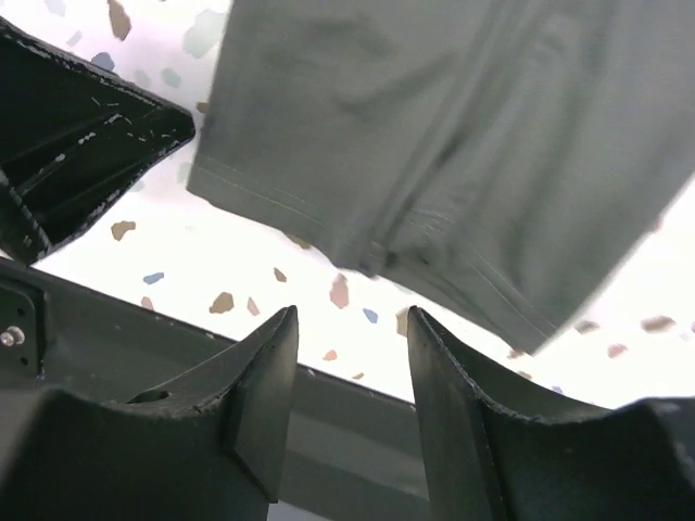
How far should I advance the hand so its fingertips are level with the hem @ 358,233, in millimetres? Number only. 60
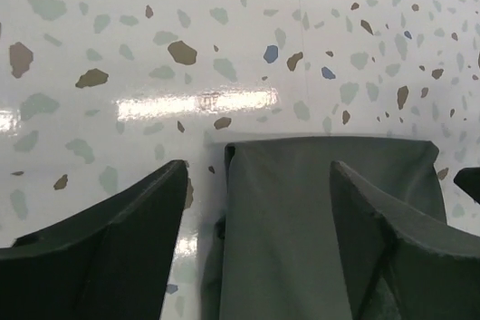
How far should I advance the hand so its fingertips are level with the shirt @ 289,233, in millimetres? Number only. 36
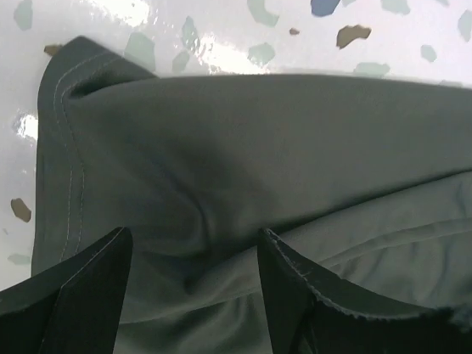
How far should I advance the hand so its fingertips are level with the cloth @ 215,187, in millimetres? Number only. 39
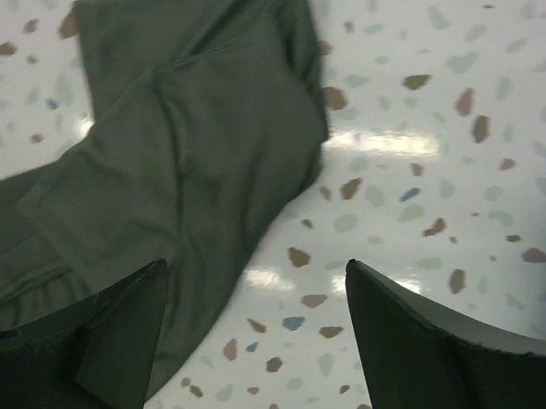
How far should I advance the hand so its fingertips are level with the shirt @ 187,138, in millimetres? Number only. 155
